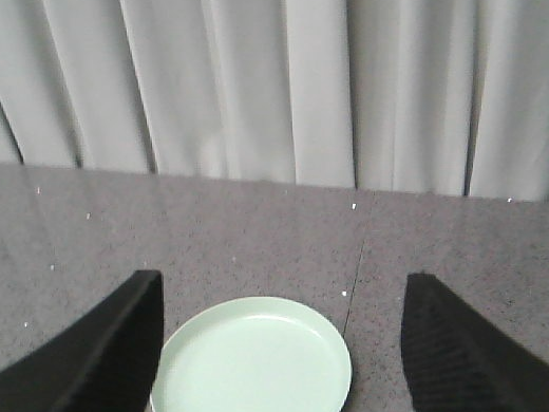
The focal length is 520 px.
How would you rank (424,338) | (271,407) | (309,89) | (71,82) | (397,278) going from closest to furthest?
1. (424,338)
2. (271,407)
3. (397,278)
4. (309,89)
5. (71,82)

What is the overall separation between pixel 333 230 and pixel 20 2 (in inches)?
22.99

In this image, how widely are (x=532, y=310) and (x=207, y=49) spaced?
548 millimetres

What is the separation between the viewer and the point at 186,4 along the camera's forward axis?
0.735 metres

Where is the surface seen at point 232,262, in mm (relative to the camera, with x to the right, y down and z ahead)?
(-53, 71, 668)

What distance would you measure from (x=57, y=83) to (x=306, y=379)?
0.649 metres

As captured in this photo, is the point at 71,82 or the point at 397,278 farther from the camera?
the point at 71,82

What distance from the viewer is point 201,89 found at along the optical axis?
0.804 m

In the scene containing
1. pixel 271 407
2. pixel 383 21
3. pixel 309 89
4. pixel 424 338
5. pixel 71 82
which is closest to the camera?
pixel 424 338

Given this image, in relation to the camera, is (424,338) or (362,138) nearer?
(424,338)

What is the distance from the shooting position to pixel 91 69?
0.814m

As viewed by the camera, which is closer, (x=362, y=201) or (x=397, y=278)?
(x=397, y=278)

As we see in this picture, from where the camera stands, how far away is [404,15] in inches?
25.28

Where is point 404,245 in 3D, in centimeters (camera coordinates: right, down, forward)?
(16.7, 5.1, 67.2)

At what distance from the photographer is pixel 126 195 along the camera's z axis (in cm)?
84.1

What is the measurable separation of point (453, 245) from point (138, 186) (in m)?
0.500

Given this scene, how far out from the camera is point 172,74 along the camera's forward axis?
0.791m

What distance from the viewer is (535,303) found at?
566 millimetres

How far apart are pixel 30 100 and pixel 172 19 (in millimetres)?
311

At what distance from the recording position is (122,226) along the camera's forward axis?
762mm

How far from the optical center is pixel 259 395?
49.4 cm

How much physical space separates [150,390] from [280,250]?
572mm

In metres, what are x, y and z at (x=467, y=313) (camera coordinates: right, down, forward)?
(0.036, 0.020, 0.098)
